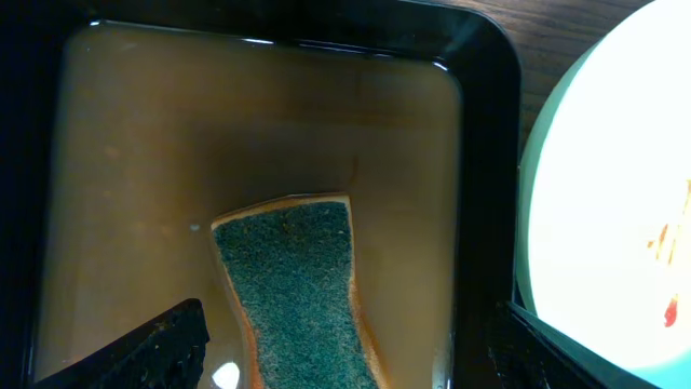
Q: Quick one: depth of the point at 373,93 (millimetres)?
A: around 161 mm
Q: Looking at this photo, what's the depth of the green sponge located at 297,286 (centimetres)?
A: around 12.8 cm
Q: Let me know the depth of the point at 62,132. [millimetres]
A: around 138 mm
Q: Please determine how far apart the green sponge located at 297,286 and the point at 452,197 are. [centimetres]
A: around 8.5 cm
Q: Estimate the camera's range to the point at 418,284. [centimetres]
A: around 16.2 cm
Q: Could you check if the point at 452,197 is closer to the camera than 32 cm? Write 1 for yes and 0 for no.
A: 1
